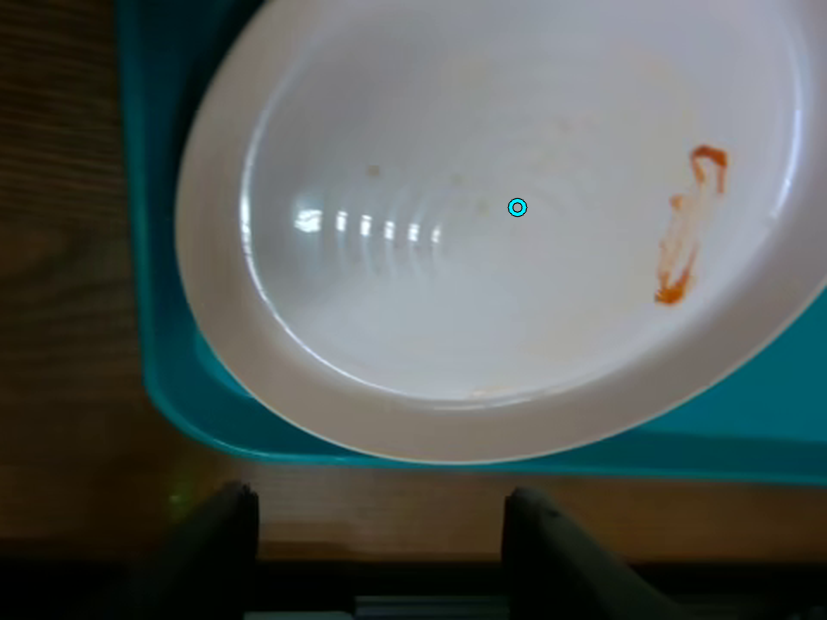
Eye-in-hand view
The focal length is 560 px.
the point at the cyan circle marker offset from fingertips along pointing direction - 0.09 m
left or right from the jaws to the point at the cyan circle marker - right
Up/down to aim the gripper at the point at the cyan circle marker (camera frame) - up
